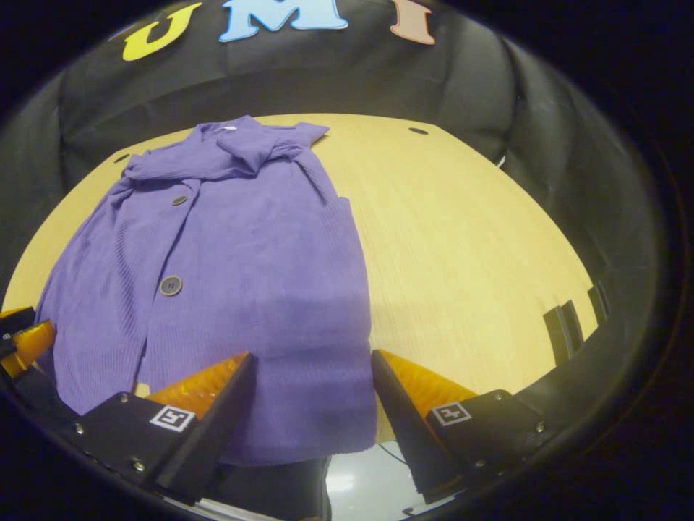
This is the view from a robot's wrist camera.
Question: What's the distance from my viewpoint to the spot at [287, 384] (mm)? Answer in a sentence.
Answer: The z-distance from the camera to the spot at [287, 384] is 122 mm.

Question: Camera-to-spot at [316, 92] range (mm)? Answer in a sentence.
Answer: From the viewpoint of this photo, the spot at [316, 92] is 491 mm away.

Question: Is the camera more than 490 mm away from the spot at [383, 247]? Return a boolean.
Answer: false

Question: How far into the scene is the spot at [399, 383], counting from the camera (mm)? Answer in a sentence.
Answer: Along the camera's viewing axis, the spot at [399, 383] is 102 mm out.

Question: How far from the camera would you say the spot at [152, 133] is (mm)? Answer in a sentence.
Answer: From where the picture was taken, the spot at [152, 133] is about 440 mm away.

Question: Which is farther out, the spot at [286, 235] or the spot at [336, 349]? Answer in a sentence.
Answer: From the camera's viewpoint, the farther of the spot at [286, 235] and the spot at [336, 349] is the spot at [286, 235].

